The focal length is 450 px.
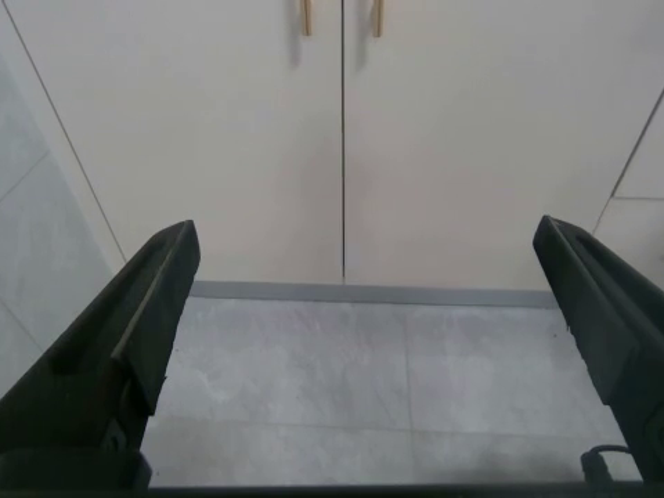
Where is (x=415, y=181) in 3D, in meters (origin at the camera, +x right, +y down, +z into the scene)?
(0.127, -0.103, 0.680)

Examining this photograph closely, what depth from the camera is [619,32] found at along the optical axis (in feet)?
1.688

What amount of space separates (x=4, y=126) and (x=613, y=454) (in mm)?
1032

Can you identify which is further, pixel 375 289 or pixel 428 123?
pixel 375 289

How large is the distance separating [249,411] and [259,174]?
0.412 m

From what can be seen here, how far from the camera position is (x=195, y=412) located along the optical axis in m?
0.780

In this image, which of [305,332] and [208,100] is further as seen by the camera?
[305,332]

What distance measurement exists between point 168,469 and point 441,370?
50.6cm

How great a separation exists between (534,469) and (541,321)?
1.044 feet

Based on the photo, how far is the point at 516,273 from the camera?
812 mm

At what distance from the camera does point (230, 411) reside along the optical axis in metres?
0.783

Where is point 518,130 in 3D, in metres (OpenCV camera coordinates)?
(0.255, -0.163, 0.610)

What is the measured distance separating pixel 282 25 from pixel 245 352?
59.3 cm

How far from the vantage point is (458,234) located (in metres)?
0.752

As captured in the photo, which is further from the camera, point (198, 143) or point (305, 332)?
point (305, 332)

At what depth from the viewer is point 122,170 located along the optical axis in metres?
0.691

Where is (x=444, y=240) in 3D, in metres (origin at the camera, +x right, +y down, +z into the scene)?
(0.192, -0.016, 0.764)

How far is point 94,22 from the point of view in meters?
0.539

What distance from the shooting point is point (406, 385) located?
2.687 ft

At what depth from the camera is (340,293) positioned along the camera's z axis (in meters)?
0.962

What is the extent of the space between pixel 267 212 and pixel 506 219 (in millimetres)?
391
